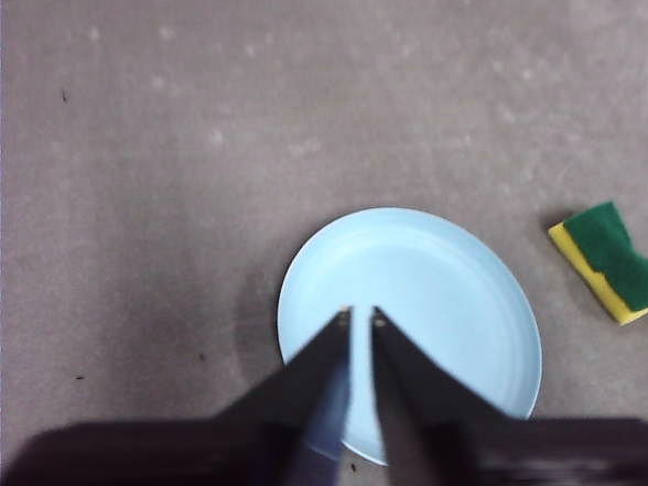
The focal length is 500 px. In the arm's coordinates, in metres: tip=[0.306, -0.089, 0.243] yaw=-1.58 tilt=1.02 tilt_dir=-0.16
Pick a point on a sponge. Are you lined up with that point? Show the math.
Sponge: at (625, 281)
Where the gripper would land if lowered straight down: (276, 484)
Error right in the image ≈ 0.283 m
Error up in the image ≈ 0.163 m
Image right, in the arm's axes = (cos(yaw), sin(yaw)) = (cos(-1.58), sin(-1.58)) = (-0.009, -1.000)
Image up, in the arm's axes = (-sin(yaw), cos(yaw)) = (1.000, -0.009)
Move = error right × image right + error up × image up = 0.283 × (-0.009, -1.000) + 0.163 × (1.000, -0.009) = (0.160, -0.284) m
Goal = tip + move = (0.306, -0.089) + (0.160, -0.284) = (0.466, -0.373) m
Length of the move = √(0.160² + (-0.284)²) = 0.326 m
Lined up (within 0.02 m)? 0.326 ≥ 0.02, so no
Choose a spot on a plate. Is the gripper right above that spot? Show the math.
Plate: at (408, 262)
Where the gripper would land if lowered straight down: (276, 484)
Error right in the image ≈ 0.090 m
Error up in the image ≈ 0.165 m
Image right, in the arm's axes = (cos(yaw), sin(yaw)) = (cos(-1.58), sin(-1.58)) = (-0.009, -1.000)
Image up, in the arm's axes = (-sin(yaw), cos(yaw)) = (1.000, -0.009)
Move = error right × image right + error up × image up = 0.090 × (-0.009, -1.000) + 0.165 × (1.000, -0.009) = (0.164, -0.091) m
Goal = tip + move = (0.306, -0.089) + (0.164, -0.091) = (0.470, -0.180) m
Length of the move = √(0.164² + (-0.091)²) = 0.188 m
Lined up (within 0.02 m)? 0.188 ≥ 0.02, so no
